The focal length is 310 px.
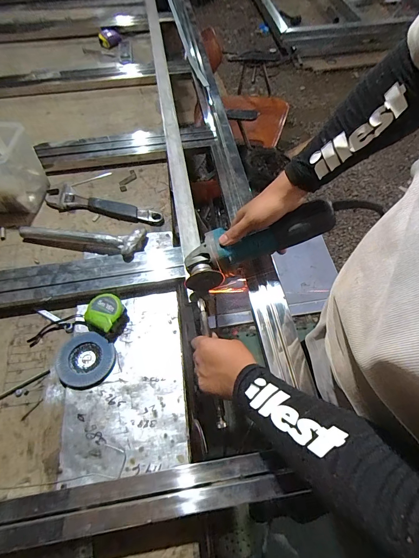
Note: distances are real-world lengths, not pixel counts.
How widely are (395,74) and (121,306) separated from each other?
51.4 centimetres

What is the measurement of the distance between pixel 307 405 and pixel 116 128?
0.851 m

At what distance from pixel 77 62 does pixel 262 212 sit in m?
0.971

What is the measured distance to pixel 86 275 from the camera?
593mm

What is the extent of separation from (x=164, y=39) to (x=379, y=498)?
4.891 ft

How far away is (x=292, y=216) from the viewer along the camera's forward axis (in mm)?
515

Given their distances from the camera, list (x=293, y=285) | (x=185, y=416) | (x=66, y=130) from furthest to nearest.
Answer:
(x=293, y=285), (x=66, y=130), (x=185, y=416)

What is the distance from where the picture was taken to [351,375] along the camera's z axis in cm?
32.6

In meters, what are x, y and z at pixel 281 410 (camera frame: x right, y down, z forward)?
(0.082, 0.149, 0.351)

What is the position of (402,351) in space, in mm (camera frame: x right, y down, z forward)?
(123, 46, 197)

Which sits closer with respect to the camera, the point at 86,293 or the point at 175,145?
the point at 86,293

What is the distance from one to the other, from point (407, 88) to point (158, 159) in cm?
56.8

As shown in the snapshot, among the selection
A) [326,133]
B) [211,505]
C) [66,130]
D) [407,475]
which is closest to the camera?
[407,475]

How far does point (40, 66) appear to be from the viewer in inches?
39.02

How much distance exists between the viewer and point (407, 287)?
0.210 metres

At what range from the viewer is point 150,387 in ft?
1.694

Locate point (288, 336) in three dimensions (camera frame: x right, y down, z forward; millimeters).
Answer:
(227, 165, 889)

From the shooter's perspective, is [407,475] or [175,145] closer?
[407,475]

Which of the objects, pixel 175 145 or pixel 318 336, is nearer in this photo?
pixel 318 336

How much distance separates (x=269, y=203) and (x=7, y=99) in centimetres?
84.7

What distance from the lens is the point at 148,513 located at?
389 mm

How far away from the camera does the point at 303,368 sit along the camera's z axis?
541mm

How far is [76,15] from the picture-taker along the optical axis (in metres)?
1.083
